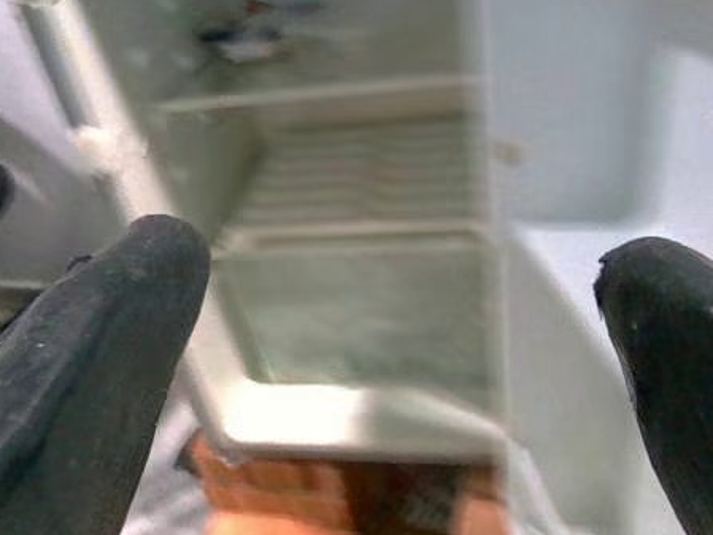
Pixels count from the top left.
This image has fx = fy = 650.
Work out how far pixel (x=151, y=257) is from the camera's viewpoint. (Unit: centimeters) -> roughly 8.3 centimeters
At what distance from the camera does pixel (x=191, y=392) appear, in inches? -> roughly 28.4 inches
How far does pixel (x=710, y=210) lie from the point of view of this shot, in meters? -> roughly 0.320 meters
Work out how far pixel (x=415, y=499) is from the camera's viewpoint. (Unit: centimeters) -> roughly 92.2 centimeters
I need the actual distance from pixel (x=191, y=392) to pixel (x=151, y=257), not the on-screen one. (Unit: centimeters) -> roughly 67.3 centimeters
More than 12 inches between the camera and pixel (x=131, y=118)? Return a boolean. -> true
